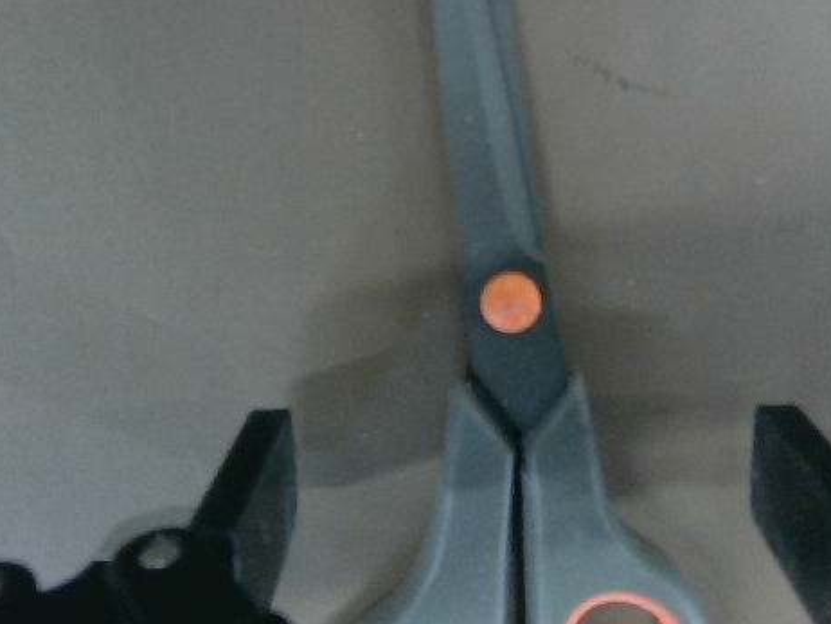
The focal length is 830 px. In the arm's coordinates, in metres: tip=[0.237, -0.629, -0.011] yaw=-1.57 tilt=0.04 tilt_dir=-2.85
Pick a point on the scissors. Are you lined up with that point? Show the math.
Scissors: at (527, 547)
Where the gripper would land: (518, 497)
Offset right in the picture ≈ 0.001 m
Offset up in the picture ≈ -0.006 m
Picture right, in the arm's axes = (cos(yaw), sin(yaw)) = (cos(-1.57), sin(-1.57)) = (0.001, -1.000)
Picture up, in the arm's axes = (-sin(yaw), cos(yaw)) = (1.000, 0.001)
Move = offset right · picture right + offset up · picture up = 0.001 · (0.001, -1.000) + (-0.006) · (1.000, 0.001) = (-0.006, -0.001) m
Target = tip + move = (0.237, -0.629) + (-0.006, -0.001) = (0.231, -0.630) m
Distance to move = √((-0.006)² + (-0.001)²) = 0.006 m
Lined up (within 0.02 m)? 0.006 < 0.02, so yes
